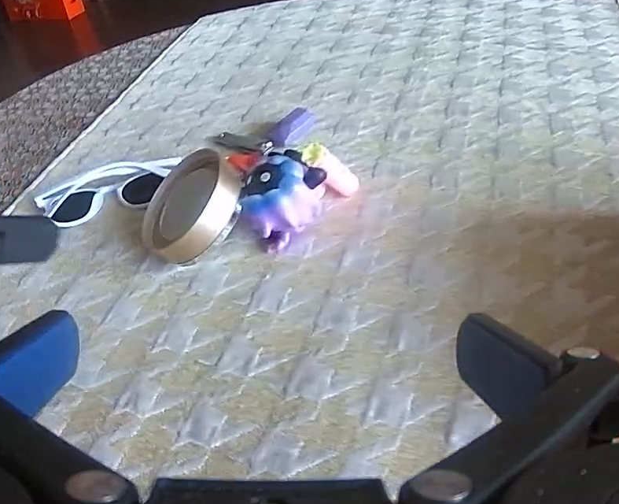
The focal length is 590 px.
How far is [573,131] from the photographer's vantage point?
0.421 m

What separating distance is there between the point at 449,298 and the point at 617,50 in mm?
361

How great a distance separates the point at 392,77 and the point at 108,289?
315 millimetres

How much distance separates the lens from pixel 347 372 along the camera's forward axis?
0.307 m

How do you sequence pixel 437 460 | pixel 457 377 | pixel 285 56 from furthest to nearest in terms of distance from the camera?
pixel 285 56 > pixel 457 377 > pixel 437 460

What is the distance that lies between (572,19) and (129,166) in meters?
0.483

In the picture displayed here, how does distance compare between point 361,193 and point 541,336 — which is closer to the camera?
point 541,336

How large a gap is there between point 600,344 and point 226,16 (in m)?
0.582

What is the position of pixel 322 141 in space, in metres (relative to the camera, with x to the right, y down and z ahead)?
(0.010, -0.088, 0.463)

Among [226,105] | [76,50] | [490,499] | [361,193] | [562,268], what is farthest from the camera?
[76,50]

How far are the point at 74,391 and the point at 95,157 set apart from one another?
0.822ft

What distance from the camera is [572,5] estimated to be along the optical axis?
583 mm

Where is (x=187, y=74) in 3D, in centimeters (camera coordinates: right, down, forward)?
(-12.7, -18.4, 58.5)

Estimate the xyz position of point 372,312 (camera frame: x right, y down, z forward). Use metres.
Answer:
(0.036, 0.035, 0.334)

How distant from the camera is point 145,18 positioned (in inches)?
79.91

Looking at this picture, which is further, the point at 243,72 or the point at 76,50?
the point at 76,50

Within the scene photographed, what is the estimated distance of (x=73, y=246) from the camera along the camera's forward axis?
1.351 feet

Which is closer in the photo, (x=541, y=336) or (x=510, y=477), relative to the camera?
(x=510, y=477)

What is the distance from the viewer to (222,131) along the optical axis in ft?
1.629

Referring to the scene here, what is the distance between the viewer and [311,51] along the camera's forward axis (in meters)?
0.578

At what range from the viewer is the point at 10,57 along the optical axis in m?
2.049

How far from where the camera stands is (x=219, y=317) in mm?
346

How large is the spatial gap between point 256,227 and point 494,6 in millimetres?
428
